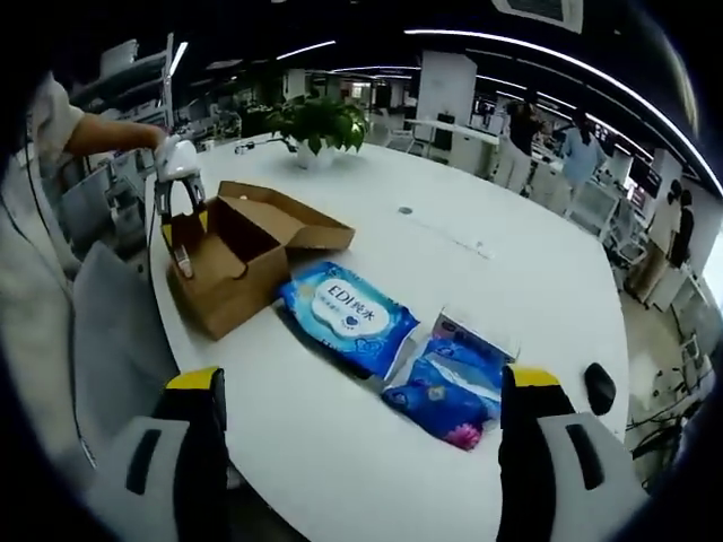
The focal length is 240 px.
**Work out how far the point located at <452, 260> is from the blue wipes pack located at <345, 311>.**
About 10.4 inches, straight-line.

**How far into the scene is the spot at <310, 352>, counting from the camera?**
Maybe 11.6 inches.

**Which of these two is further from the camera: the point located at <452, 260>, the blue wipes pack located at <345, 311>?**
The more distant is the point located at <452, 260>.

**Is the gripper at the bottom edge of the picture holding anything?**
No, its two yellow-tipped jaws are open with nothing held between them.

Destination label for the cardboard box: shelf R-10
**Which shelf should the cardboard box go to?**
The cardboard box should go to shelf R-10.

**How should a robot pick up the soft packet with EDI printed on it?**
Grip it gently from both sides, since it is soft and squeezing hard could crush it or tear the wrapping.

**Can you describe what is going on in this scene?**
A white table in a busy open-plan office holds an open cardboard box, two blue packets, a potted plant and a black computer mouse. On the left, a person is using a white hand-held gripper to reach into the box. Several people are standing in the background near desks and chairs.

